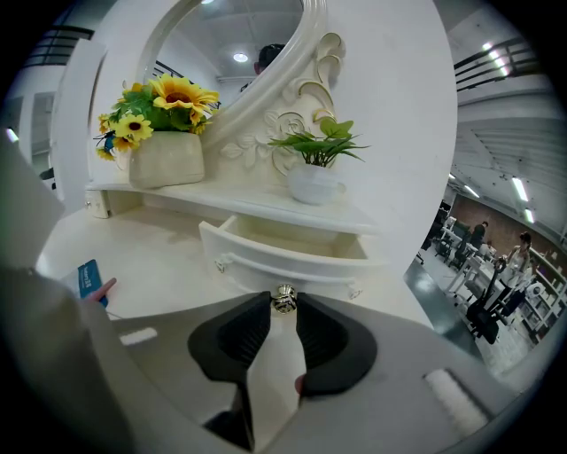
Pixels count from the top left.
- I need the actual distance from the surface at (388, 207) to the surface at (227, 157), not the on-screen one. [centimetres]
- 35.1 cm.
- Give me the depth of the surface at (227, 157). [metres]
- 0.228 m.
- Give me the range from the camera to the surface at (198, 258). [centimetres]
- 17.1 cm.
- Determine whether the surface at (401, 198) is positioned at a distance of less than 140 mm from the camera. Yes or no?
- No.
